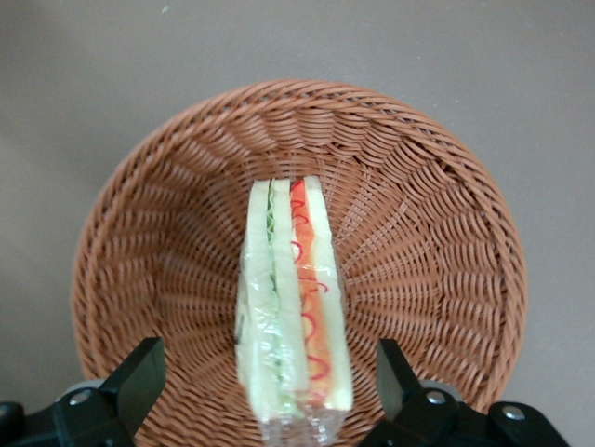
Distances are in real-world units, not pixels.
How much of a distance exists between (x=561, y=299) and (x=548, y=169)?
4.20 inches

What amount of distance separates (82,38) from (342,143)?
20.2cm

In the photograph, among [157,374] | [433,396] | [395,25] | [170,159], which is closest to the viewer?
[433,396]

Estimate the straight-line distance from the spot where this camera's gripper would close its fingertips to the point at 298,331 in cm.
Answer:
2.1

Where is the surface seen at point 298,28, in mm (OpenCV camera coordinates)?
(-1, -145, 260)

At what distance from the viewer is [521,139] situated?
0.28 meters

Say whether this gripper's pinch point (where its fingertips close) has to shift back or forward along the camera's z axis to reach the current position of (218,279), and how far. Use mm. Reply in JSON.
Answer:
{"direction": "forward", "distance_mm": 103}

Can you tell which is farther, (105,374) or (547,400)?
(547,400)

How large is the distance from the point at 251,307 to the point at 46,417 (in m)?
0.10

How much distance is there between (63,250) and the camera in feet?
0.92

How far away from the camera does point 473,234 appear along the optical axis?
0.805 feet

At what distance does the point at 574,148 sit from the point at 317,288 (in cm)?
23.7

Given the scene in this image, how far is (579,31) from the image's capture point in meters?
0.26

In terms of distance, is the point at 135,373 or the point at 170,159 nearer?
the point at 135,373

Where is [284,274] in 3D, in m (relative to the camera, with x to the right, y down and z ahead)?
(-0.009, 0.025, 0.201)

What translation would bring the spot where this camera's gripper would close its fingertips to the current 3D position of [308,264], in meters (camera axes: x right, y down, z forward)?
(0.017, -0.032, 0.040)

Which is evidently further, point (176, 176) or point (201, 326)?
point (201, 326)

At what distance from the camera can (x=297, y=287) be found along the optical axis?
0.642 ft

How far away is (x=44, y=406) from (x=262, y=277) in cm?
24.4

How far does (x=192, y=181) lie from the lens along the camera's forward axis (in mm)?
249

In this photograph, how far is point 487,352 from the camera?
24.8 cm

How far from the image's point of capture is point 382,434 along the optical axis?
0.273ft

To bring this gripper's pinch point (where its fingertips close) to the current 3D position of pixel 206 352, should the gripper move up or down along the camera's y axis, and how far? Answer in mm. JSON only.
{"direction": "down", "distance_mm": 43}

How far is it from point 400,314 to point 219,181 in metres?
0.17

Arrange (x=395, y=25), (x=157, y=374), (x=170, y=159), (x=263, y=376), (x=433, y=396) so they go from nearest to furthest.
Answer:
(x=433, y=396), (x=157, y=374), (x=263, y=376), (x=170, y=159), (x=395, y=25)

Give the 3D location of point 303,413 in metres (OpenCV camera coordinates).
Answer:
(0.002, 0.083, 0.162)

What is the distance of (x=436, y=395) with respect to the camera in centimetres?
10.4
